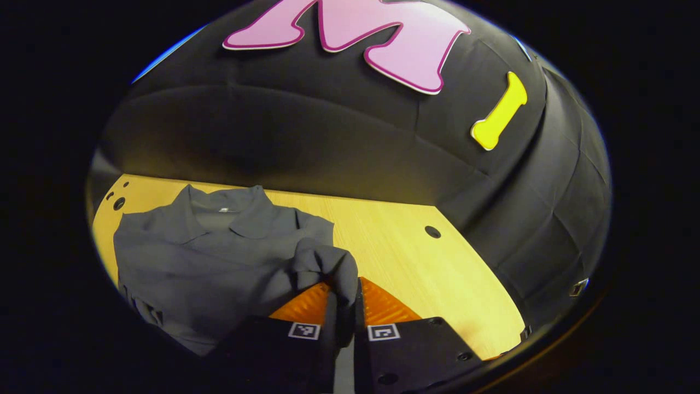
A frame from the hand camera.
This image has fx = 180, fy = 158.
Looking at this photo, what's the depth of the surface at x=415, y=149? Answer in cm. Approx. 33.3 cm.
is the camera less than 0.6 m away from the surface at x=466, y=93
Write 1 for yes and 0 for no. 1
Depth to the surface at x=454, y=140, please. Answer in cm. Approx. 33.6 cm.
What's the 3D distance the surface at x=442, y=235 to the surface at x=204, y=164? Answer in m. Approx. 0.634 m.
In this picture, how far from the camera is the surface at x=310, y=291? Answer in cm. Approx. 10.9 cm.
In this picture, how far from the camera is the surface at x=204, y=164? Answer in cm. Approx. 24.6 cm.
